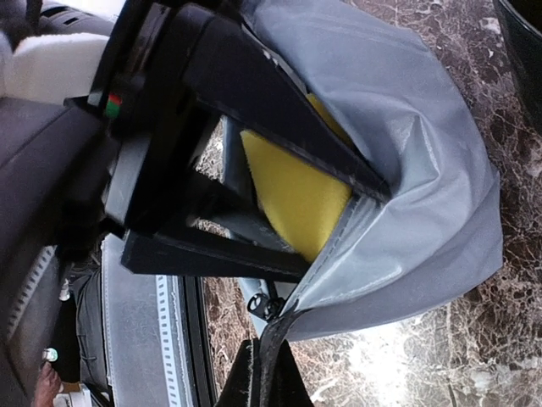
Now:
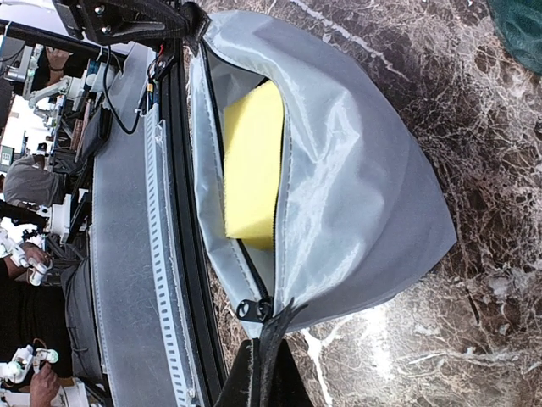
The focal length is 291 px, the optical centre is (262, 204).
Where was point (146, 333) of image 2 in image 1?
[149, 357]
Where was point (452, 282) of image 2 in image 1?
[434, 369]
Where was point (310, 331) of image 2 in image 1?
hidden
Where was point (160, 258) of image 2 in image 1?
[164, 290]
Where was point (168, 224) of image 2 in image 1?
hidden
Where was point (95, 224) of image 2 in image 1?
[107, 240]
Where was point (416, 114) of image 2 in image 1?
hidden
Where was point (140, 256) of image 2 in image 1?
[146, 283]
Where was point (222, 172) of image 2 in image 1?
hidden
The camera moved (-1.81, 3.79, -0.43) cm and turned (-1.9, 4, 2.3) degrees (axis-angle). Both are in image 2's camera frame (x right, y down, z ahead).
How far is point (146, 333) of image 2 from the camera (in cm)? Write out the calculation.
Match in image 1: (149, 357)
Lens distortion: too large to triangulate
Estimated depth ~ 38.0 cm
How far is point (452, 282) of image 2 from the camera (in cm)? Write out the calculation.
Match in image 1: (434, 369)
Lens distortion: too large to triangulate
Estimated depth ~ 13.4 cm
